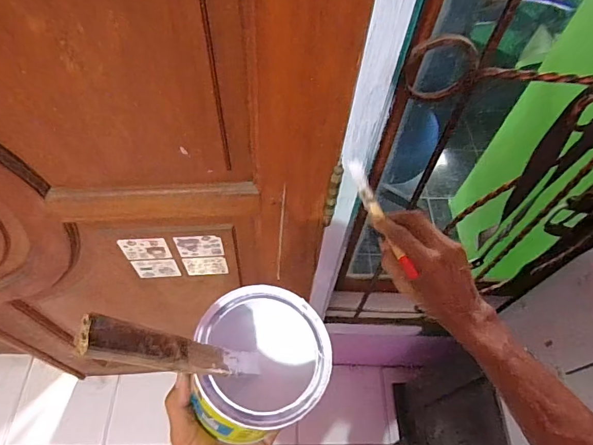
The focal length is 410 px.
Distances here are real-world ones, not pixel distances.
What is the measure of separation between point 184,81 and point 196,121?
5.4cm

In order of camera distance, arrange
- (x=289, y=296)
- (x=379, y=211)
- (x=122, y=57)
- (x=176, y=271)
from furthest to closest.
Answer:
(x=176, y=271) → (x=379, y=211) → (x=122, y=57) → (x=289, y=296)

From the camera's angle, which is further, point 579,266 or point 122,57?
point 579,266

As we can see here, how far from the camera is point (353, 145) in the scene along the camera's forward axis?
0.508 m

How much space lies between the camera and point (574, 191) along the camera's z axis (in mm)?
612

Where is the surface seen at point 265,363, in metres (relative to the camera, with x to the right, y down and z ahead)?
(-0.027, 0.123, 0.358)

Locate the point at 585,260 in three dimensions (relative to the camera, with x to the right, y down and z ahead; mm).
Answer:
(348, 45, 494)

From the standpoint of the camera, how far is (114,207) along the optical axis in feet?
1.942

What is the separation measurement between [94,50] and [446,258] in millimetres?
394

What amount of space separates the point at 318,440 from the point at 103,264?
0.962 metres

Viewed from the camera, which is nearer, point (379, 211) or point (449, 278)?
point (449, 278)

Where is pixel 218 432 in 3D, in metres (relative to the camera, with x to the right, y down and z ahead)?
(-0.072, 0.194, 0.380)

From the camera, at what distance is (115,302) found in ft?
2.720

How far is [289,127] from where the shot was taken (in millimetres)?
481

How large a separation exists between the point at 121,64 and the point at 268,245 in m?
0.386

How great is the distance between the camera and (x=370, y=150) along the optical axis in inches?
20.59

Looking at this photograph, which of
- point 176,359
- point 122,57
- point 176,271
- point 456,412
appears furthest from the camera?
point 456,412

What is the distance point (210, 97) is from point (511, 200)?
472mm

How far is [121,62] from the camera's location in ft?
1.273

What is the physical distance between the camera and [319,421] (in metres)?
1.350

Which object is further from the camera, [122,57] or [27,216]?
[27,216]

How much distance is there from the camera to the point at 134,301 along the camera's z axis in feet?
2.699

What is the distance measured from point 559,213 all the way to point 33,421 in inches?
60.72
